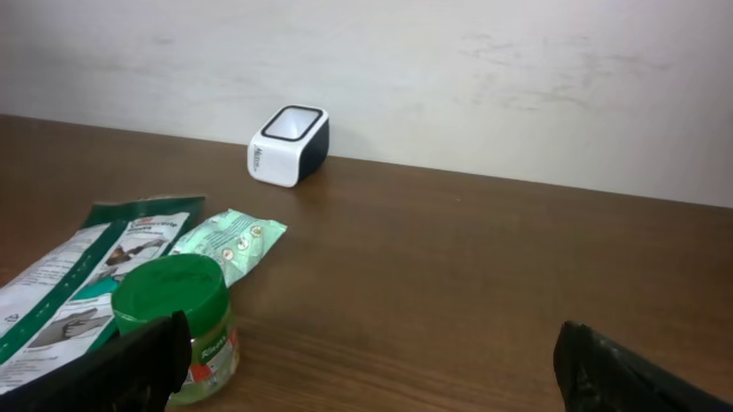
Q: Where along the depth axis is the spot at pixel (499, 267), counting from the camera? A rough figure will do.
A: about 401 millimetres
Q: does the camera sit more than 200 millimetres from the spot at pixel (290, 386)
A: yes
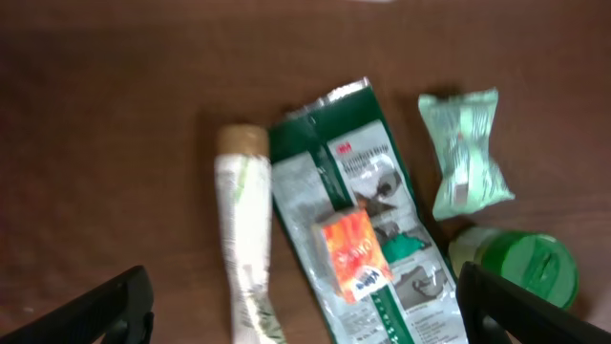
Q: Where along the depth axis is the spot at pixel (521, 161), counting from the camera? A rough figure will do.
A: about 348 millimetres
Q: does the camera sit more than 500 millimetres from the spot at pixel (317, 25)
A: no
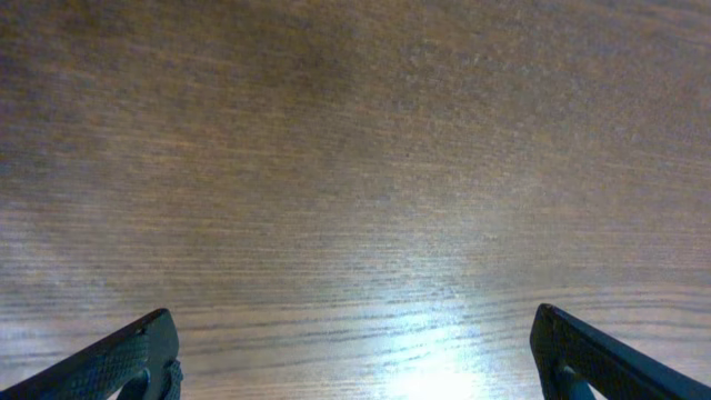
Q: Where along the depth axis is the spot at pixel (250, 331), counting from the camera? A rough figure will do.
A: about 150 millimetres
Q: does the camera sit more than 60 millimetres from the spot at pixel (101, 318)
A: yes
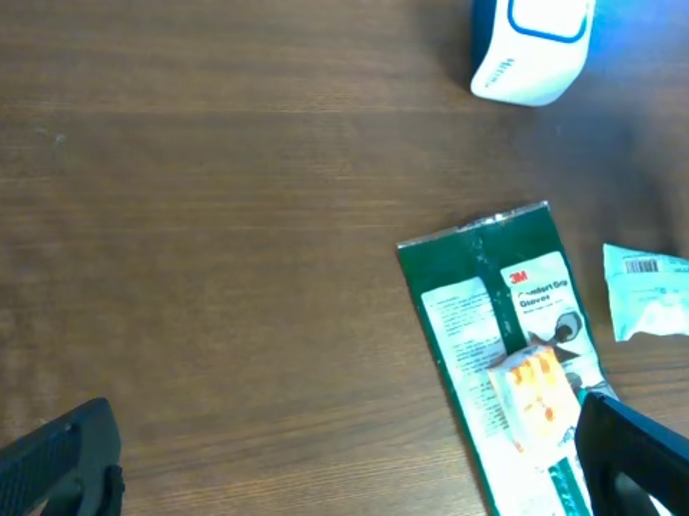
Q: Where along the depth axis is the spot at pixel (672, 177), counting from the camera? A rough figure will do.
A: about 463 millimetres
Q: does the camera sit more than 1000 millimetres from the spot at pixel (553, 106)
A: no
